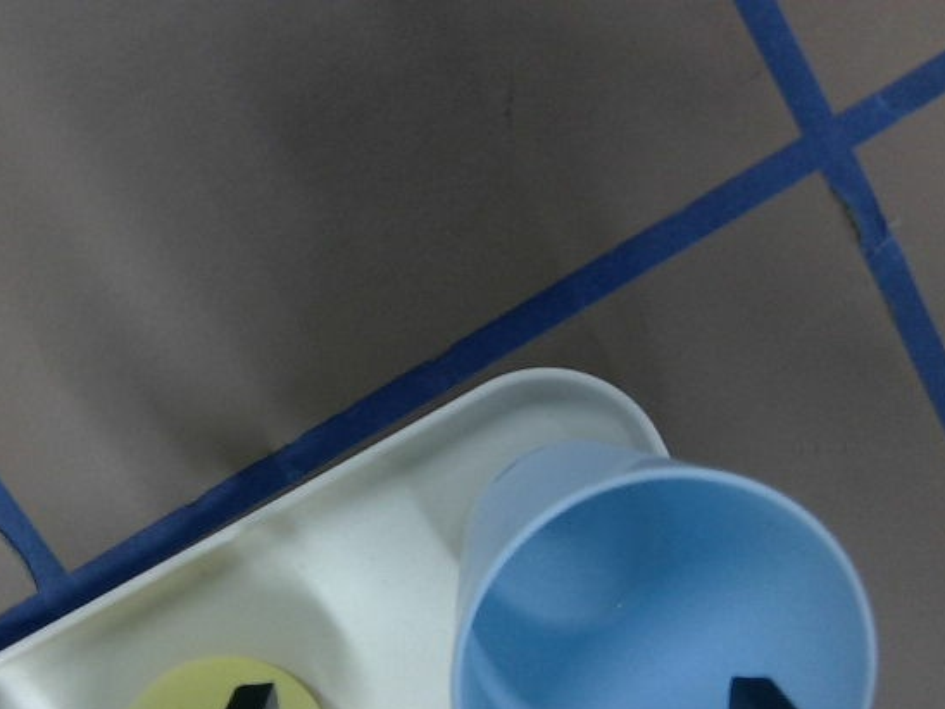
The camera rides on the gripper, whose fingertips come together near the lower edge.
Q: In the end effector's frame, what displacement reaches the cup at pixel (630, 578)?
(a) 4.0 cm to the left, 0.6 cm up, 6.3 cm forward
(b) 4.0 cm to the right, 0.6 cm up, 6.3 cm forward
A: (b)
